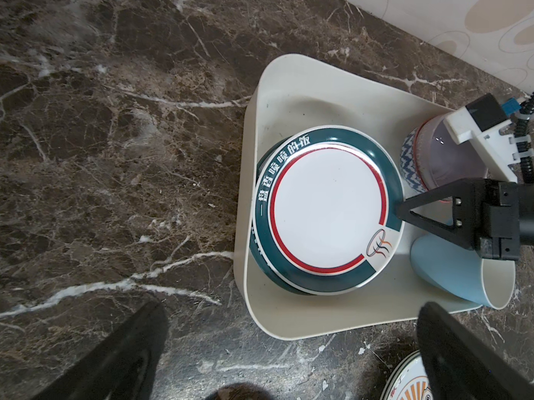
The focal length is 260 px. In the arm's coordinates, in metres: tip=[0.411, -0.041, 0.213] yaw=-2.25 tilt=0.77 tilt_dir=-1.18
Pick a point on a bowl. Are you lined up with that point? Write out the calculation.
Bowl: at (439, 156)
Spot straight below the gripper: (207, 258)
Offset right in the image ≈ 0.323 m
Offset up in the image ≈ 0.125 m
Image right, in the arm's axes = (cos(yaw), sin(yaw)) = (cos(-2.25), sin(-2.25)) = (-0.628, -0.778)
Image up, in the arm's axes = (-sin(yaw), cos(yaw)) = (0.778, -0.628)
Move = offset right × image right + offset up × image up = 0.323 × (-0.628, -0.778) + 0.125 × (0.778, -0.628) = (-0.106, -0.330) m
Target = tip + move = (0.411, -0.041) + (-0.106, -0.330) = (0.305, -0.371) m
Distance to move = √((-0.106)² + (-0.330)²) = 0.347 m
Lined up (within 0.02 m)? 0.347 ≥ 0.02, so no
